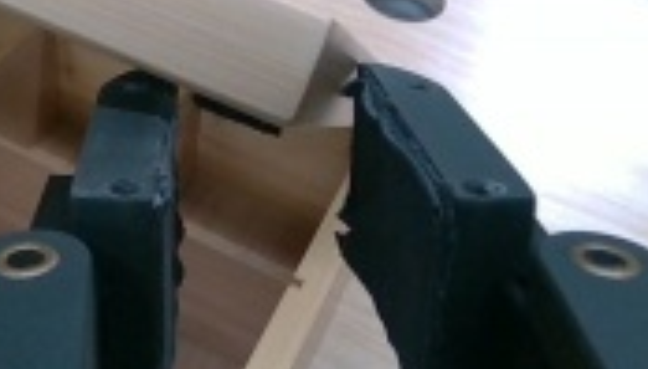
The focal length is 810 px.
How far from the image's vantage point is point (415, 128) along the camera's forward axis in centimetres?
8.7

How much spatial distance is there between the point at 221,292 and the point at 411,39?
0.227m

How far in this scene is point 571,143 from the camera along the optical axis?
0.423m

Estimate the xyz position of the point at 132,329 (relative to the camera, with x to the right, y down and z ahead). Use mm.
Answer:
(-18, 13, 76)

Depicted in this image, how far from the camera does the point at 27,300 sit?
60mm

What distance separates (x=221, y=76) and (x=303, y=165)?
23.2cm

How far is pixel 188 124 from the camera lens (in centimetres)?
31.9

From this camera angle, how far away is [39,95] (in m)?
0.332

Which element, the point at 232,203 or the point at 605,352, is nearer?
the point at 605,352

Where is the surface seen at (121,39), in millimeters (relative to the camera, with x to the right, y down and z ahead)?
(-22, -16, 85)

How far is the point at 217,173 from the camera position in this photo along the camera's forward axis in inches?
13.50

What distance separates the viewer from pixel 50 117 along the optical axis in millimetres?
351

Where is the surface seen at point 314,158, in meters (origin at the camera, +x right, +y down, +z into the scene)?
(-0.005, -0.010, 0.312)

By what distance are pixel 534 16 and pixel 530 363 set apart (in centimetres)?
43.4

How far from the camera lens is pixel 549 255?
0.075 m

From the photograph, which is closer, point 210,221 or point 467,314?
point 467,314

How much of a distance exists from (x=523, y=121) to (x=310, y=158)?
0.510 feet

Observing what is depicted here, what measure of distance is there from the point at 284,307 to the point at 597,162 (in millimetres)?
226

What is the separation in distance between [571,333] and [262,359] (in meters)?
0.178

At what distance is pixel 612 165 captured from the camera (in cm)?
41.7
